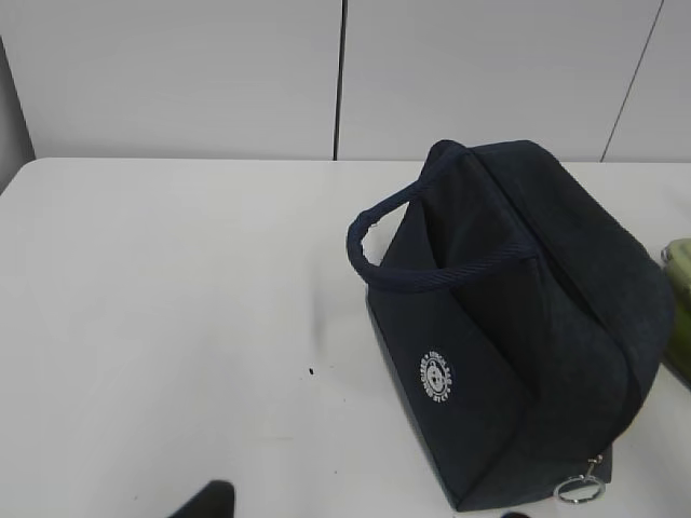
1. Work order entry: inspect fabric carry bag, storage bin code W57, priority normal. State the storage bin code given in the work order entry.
W57
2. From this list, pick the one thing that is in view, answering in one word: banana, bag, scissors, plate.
Bag
3. does the spot at pixel 648,449 sit closer to the lens than the bag at 518,324 does
No
4. How much farther than the spot at pixel 63,342 is the spot at pixel 600,40 from the camera? Tell me briefly.
By about 18.4 centimetres.
5. From the camera's point of view, is the spot at pixel 663,220 or the spot at pixel 395,296 farther away? Tell me briefly.
The spot at pixel 663,220 sits farther back.
6. Is the spot at pixel 53,149 less than 100 centimetres out from the lens?
Yes
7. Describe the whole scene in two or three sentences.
A dark navy fabric bag with a looped handle, a round white logo and a metal ring lies on a white surface in front of pale panels. Part of a green object shows at the right edge, and dark gripper tips poke in at the bottom. The left side of the surface is mostly empty, apart from a few small dark specks.
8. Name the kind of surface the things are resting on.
A plain white tabletop
